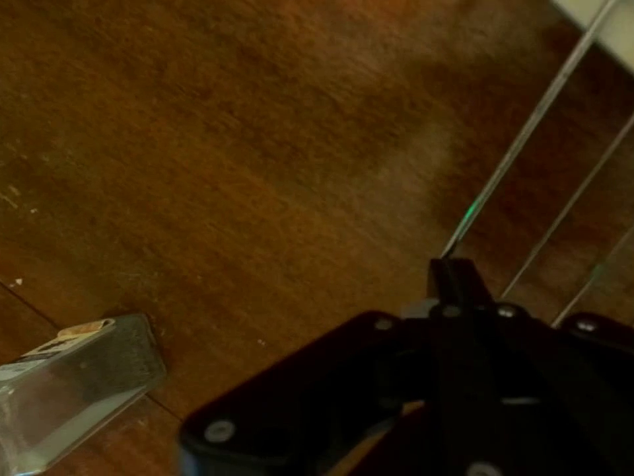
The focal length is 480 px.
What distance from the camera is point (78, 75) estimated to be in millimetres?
256

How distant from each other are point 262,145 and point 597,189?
0.15 metres

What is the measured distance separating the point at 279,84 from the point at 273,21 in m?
0.03

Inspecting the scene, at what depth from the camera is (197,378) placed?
282mm

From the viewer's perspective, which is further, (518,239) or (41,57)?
(41,57)

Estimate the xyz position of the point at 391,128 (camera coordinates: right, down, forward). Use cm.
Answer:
(3.2, -4.7, 20.7)

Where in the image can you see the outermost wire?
(545, 100)

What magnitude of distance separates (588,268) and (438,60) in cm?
10.5

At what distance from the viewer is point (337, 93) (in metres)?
0.21

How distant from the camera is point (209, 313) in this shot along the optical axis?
26.7 cm

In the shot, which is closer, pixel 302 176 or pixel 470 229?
pixel 470 229

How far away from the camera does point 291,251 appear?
0.24 meters

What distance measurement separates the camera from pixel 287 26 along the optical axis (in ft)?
0.69

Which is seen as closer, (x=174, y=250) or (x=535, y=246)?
(x=535, y=246)

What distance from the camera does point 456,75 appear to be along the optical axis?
19.2cm

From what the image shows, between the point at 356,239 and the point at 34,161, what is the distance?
18.6cm

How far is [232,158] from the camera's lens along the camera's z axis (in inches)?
9.35

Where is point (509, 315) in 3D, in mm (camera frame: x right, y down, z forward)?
(50, 20, 122)
